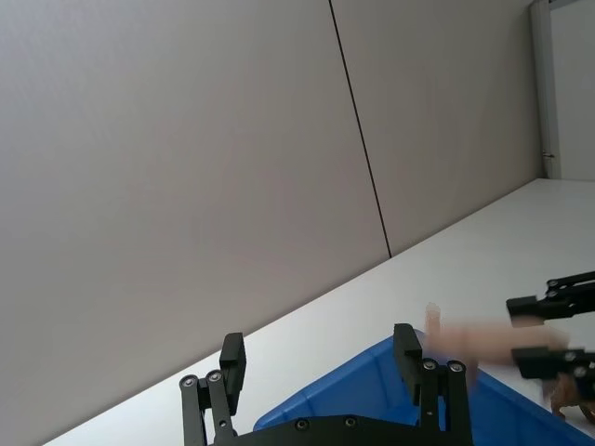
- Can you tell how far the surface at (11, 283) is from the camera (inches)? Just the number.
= 15.8
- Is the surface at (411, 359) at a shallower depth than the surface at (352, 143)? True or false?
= True
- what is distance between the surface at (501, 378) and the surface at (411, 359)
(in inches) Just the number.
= 10.2
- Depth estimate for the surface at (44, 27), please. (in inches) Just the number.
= 15.4
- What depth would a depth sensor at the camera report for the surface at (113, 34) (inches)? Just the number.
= 16.5
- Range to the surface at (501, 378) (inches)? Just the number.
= 13.9
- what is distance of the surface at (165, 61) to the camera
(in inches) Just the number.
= 17.5
